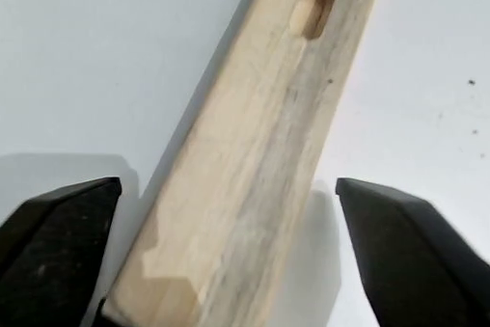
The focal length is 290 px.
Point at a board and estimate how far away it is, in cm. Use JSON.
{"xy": [194, 287], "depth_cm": 7.7}
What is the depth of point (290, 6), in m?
0.10
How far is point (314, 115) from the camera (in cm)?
10.0
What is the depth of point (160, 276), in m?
0.08
